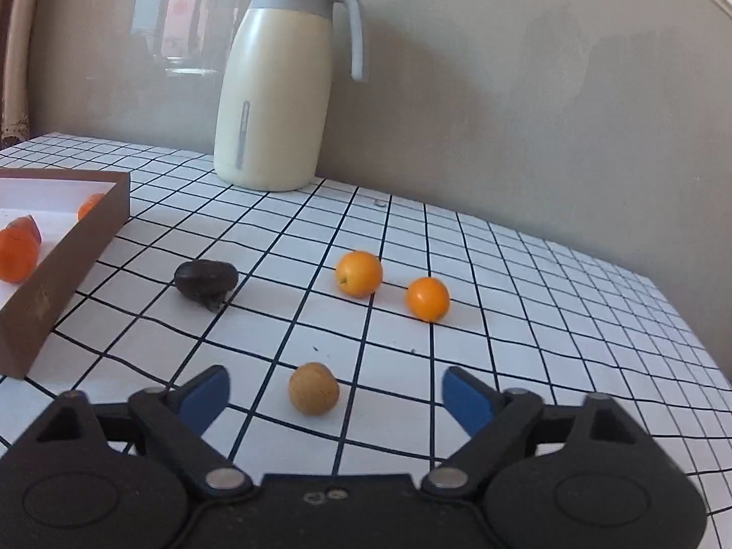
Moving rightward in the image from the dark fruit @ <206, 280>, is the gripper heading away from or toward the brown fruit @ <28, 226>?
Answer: away from
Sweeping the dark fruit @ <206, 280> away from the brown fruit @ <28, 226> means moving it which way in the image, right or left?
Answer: right
